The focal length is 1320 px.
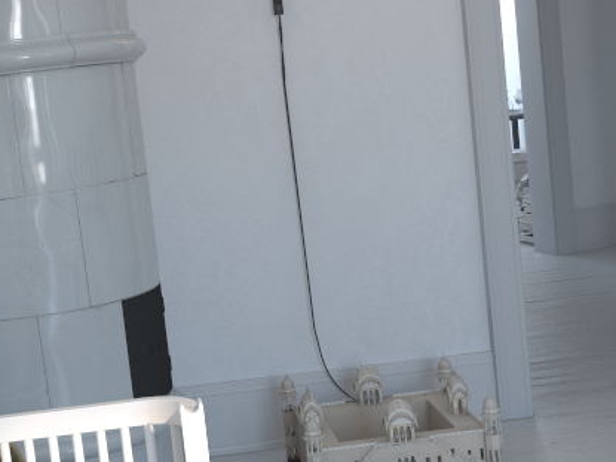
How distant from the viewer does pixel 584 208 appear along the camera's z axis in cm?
735

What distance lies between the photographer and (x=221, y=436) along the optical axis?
418cm

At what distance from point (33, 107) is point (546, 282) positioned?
3.74 meters

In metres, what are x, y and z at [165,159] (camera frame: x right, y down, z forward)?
(-0.44, -0.22, 4.08)

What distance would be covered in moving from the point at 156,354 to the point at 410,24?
4.33 feet

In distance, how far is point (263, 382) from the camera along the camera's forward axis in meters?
4.19

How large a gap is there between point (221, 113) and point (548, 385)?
5.01 ft

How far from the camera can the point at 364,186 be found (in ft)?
13.7

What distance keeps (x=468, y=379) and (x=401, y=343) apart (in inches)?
9.6

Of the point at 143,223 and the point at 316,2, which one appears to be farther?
the point at 316,2

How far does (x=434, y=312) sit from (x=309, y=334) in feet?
1.32

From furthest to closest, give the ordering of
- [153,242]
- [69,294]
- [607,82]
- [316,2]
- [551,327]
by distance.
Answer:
1. [607,82]
2. [551,327]
3. [316,2]
4. [153,242]
5. [69,294]

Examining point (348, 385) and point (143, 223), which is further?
point (348, 385)

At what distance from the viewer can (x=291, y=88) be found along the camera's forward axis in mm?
4109

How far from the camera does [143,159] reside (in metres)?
3.66

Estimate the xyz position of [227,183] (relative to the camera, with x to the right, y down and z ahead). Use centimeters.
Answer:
(-25, -15, 411)

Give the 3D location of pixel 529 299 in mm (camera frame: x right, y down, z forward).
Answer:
(1003, 314, 6188)

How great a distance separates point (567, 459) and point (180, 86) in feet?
5.20

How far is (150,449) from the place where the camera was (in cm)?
167

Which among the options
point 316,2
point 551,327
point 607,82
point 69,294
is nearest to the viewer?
point 69,294

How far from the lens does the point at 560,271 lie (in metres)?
6.81

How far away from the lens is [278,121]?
4114 millimetres

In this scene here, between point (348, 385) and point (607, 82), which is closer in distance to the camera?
point (348, 385)
